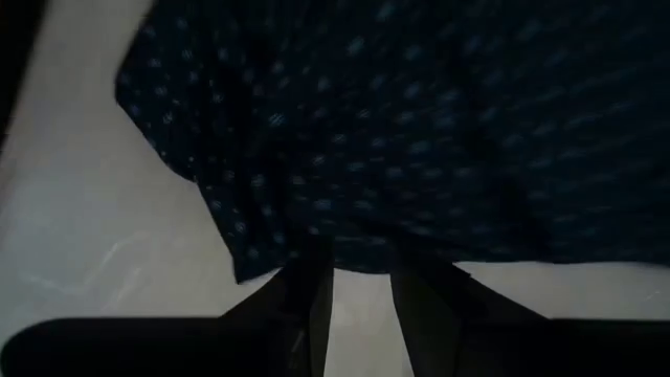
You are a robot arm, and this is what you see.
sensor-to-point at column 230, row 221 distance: 18 cm
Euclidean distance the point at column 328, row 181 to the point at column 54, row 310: 17 cm
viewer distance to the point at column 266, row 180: 18 cm
